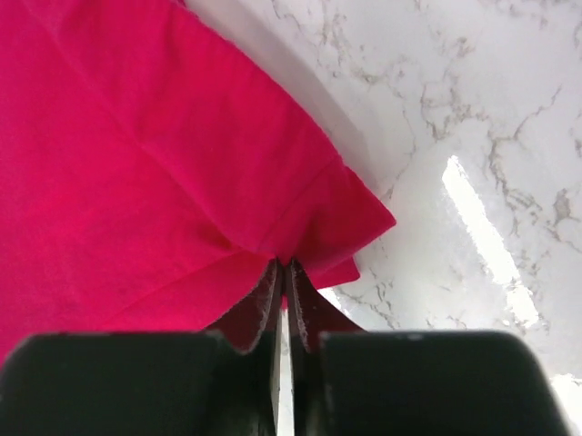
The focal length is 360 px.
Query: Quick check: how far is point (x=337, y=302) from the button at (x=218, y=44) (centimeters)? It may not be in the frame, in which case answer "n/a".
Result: n/a
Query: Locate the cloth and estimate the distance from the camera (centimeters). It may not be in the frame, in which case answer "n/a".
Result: (x=136, y=182), 17.5 cm
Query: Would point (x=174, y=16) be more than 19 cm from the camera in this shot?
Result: No
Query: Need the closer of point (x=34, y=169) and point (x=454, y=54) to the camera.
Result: Point (x=454, y=54)
